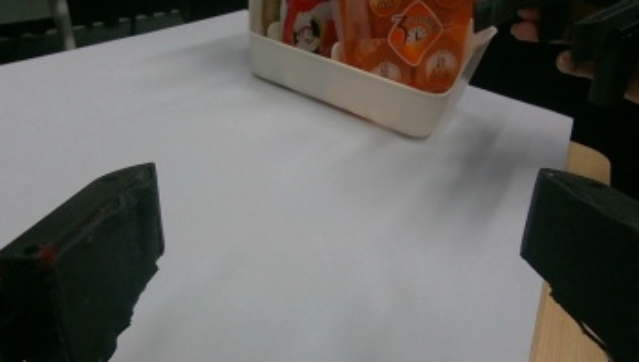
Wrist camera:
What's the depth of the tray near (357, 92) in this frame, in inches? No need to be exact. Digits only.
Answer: 15
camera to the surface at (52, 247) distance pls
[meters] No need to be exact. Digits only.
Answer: 0.06
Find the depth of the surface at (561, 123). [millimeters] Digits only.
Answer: 471
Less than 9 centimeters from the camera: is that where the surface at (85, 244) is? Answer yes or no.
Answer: Yes
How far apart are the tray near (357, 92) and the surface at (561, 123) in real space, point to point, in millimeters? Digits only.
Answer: 265
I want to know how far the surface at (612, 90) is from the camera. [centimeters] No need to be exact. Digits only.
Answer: 30
